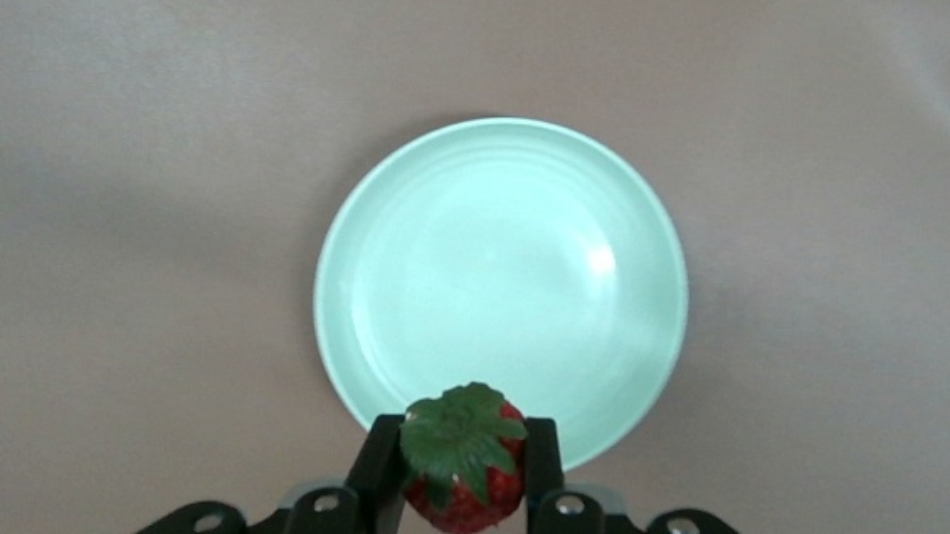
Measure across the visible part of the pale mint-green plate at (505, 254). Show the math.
Physical span ≈ 19.9 cm
Opposite edges: (323, 247), (684, 321)
Span in pixels = √((684 - 323)² + (321 - 247)²) = 369 px
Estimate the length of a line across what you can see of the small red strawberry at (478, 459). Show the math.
Physical span ≈ 2.5 cm
Opposite edges: (406, 459), (522, 459)
Span in pixels = 522 - 406 = 116 px
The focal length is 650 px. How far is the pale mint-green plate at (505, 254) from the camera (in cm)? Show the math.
Depth = focal length × physical span / span in pixels = 650 × 19.9 / 369 = 35.1 cm
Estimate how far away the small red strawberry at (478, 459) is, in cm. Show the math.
Depth = focal length × physical span / span in pixels = 650 × 2.5 / 116 = 14.0 cm
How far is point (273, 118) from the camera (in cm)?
35.2
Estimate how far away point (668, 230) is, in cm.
35.4
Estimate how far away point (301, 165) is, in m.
0.35
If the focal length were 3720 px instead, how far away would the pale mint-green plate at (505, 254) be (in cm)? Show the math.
Depth = focal length × physical span / span in pixels = 3720 × 19.9 / 369 = 200.6 cm
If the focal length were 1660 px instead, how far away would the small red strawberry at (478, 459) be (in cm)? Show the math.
Depth = focal length × physical span / span in pixels = 1660 × 2.5 / 116 = 35.8 cm
